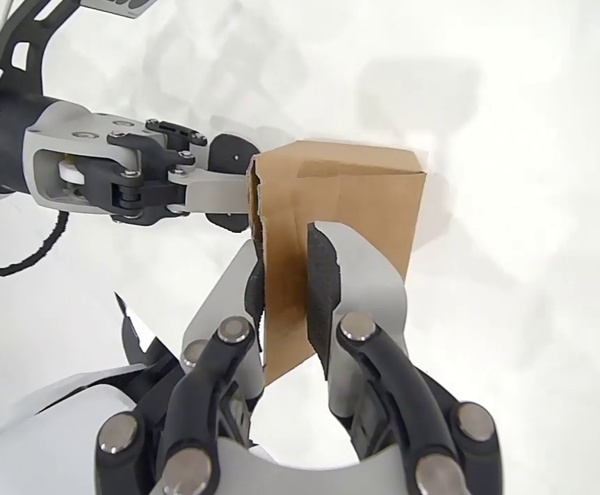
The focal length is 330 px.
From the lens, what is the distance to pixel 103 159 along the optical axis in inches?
6.57

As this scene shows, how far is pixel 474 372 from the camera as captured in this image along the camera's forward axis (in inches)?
9.63

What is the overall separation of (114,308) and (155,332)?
1535 millimetres

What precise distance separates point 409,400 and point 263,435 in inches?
14.75

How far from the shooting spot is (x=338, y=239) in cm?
10.8

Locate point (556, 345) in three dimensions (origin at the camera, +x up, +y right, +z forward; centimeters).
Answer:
(-6.7, 17.3, 21.2)

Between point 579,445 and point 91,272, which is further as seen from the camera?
point 91,272

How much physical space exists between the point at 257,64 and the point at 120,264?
268 mm

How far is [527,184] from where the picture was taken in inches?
7.48

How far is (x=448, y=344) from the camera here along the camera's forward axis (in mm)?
247

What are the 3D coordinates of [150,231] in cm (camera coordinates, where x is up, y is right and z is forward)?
(1.4, -15.4, 34.0)

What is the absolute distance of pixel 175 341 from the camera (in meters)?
0.387

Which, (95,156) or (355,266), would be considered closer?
(355,266)

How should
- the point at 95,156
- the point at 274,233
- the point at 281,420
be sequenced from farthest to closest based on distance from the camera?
the point at 281,420
the point at 95,156
the point at 274,233

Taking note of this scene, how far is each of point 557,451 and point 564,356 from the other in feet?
0.292

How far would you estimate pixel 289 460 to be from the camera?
0.379m

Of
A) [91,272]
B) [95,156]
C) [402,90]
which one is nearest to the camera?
[95,156]

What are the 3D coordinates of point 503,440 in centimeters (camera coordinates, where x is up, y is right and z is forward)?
(-15.8, 16.3, 25.3)

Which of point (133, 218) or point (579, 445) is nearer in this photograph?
point (133, 218)

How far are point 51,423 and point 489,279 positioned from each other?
0.481 m

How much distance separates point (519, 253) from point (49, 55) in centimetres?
43.4

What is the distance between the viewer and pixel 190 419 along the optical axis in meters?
0.065

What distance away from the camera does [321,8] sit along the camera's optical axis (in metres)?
0.207
